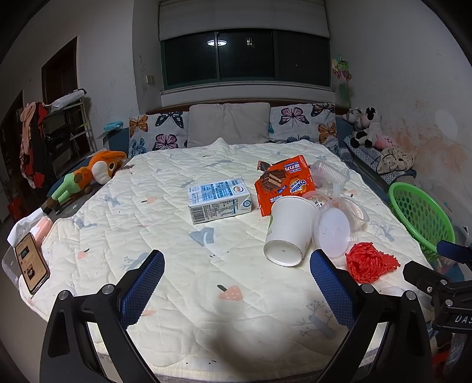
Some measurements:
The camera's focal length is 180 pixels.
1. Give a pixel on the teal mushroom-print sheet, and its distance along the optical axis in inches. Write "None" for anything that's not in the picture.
None
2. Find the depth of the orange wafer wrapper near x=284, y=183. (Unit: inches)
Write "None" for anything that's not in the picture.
12.6 inches
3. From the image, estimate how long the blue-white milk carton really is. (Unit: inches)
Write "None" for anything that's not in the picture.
4.1 inches
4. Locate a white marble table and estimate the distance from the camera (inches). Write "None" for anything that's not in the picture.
None
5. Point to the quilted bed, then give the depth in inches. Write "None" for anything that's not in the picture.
x=153, y=223, 12.6 inches
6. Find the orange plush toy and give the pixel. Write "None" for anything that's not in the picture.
x=88, y=175
